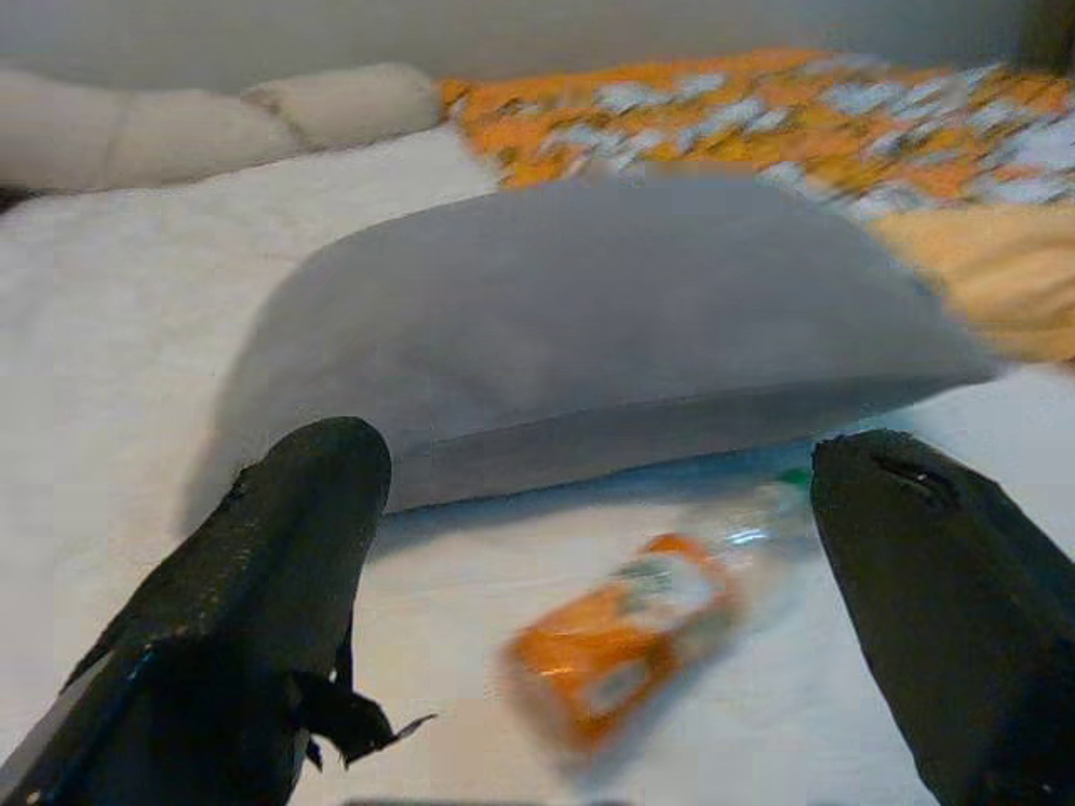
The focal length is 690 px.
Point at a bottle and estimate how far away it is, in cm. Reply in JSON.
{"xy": [711, 578], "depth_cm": 28.4}
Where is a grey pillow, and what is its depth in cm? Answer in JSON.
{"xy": [555, 334], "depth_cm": 32.9}
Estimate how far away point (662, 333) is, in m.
0.333
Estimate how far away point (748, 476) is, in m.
0.386
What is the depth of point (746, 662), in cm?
30.6
